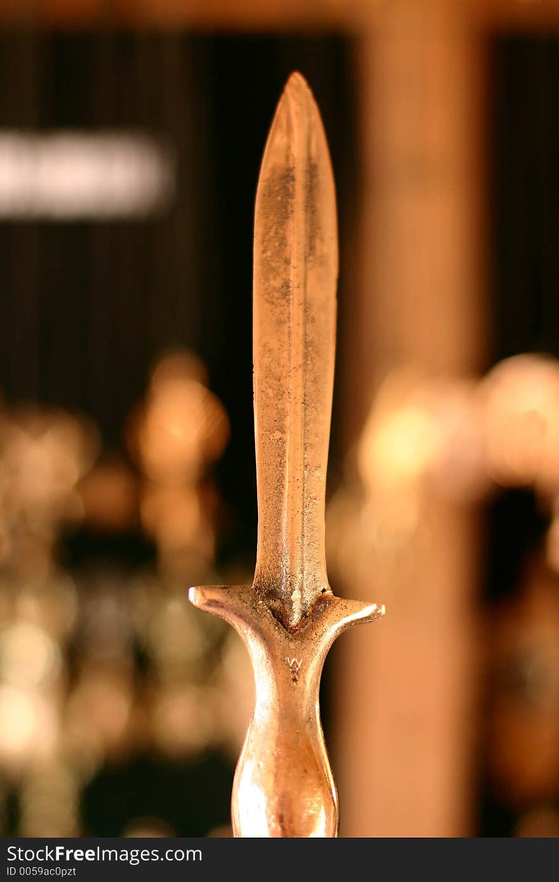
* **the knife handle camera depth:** 48.2 cm.
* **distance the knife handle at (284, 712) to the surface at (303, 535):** 5.5 cm.
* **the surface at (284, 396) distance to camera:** 47.6 cm.
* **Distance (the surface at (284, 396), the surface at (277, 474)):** 2.4 cm.
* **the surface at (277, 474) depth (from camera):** 47.7 cm.
